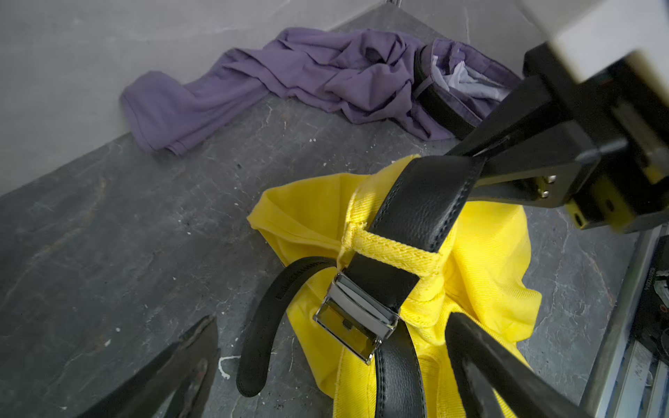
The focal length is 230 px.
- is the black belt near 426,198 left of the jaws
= no
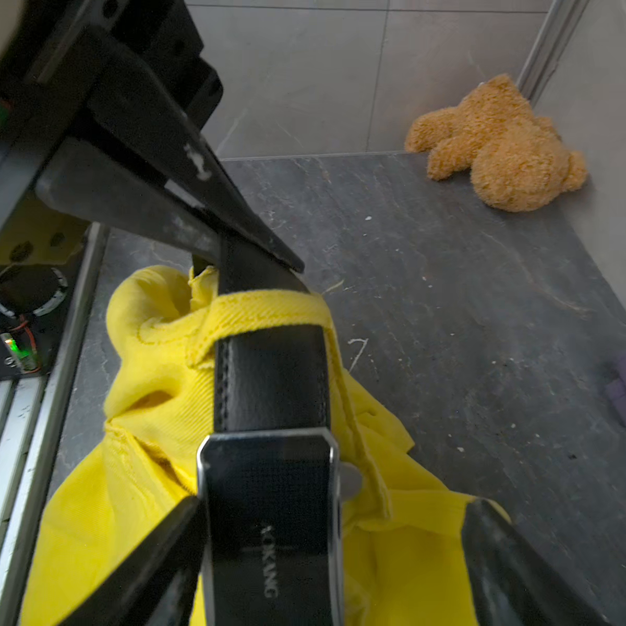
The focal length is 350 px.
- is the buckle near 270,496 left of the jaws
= yes
